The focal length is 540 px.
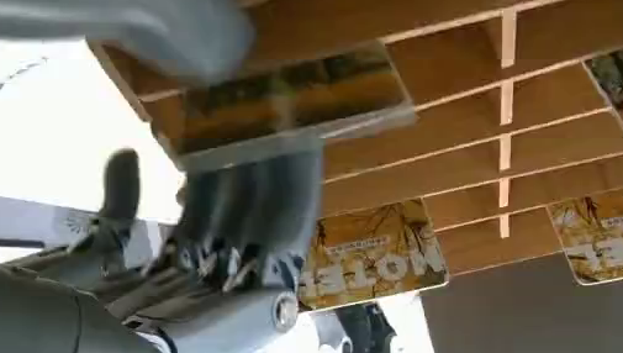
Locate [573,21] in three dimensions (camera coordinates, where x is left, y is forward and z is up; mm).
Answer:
(-72, 158, 43)

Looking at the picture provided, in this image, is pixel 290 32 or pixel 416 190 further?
pixel 416 190

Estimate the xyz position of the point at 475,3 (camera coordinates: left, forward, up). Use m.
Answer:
(-0.041, 0.139, 0.043)

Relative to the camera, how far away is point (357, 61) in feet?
0.458

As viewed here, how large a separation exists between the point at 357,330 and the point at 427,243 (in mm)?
1885

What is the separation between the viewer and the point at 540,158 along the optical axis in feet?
0.643

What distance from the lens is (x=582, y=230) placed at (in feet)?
0.695

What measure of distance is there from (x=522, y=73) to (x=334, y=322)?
1.874 meters

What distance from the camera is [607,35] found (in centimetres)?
15.5

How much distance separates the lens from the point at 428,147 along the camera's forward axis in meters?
0.181

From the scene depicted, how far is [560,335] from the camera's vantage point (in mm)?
309

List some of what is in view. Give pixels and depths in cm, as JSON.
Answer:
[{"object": "card", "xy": [292, 103], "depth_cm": 13.7}]

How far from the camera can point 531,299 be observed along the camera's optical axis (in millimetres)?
322

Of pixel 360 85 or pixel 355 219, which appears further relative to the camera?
pixel 355 219

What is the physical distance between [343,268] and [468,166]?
5.8cm

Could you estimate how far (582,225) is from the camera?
0.212 m

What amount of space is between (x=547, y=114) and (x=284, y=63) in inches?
3.50

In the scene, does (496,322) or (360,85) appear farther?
(496,322)
